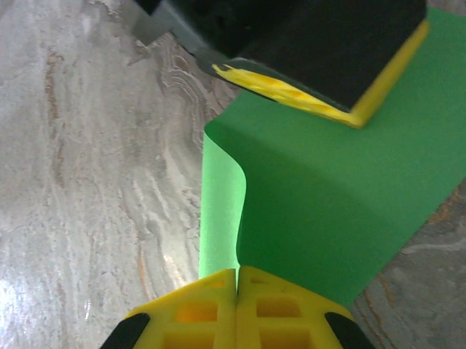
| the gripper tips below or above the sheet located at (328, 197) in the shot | Below |
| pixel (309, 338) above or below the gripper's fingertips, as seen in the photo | Below |
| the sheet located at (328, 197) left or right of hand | Right |
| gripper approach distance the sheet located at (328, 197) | 2.9 cm |
